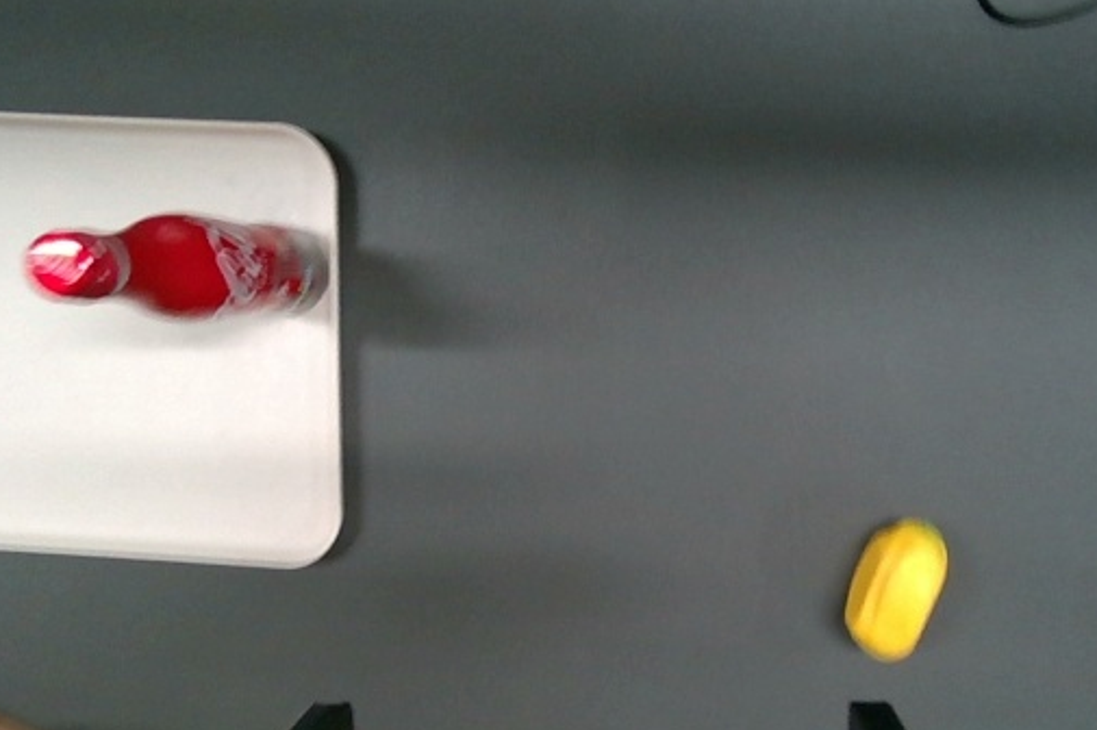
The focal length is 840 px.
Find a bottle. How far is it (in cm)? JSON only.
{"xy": [183, 266], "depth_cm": 37.7}
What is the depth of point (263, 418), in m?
0.509
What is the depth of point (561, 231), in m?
0.487
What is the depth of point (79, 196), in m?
0.491
